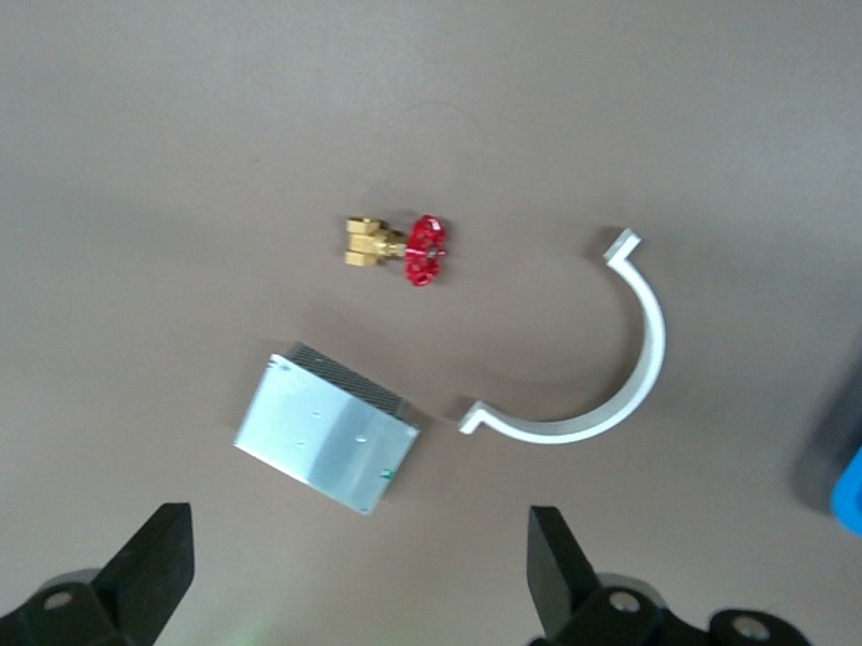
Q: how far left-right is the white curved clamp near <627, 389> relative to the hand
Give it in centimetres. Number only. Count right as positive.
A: 18.8
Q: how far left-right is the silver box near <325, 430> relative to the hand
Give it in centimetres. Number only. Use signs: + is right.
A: -4.7
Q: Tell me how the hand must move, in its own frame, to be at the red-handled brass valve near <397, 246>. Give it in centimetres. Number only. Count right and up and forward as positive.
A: [1.1, 9.4, 26.6]
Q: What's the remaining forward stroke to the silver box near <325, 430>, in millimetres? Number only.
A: 297
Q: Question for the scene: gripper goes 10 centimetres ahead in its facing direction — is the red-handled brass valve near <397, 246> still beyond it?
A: Yes.
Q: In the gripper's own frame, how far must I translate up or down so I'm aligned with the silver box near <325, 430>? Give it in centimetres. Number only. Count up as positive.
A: -5.3
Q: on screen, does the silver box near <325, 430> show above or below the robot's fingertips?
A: Above.
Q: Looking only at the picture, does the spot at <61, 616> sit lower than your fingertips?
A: Yes.
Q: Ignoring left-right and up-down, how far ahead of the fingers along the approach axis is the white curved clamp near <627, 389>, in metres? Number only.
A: 0.274
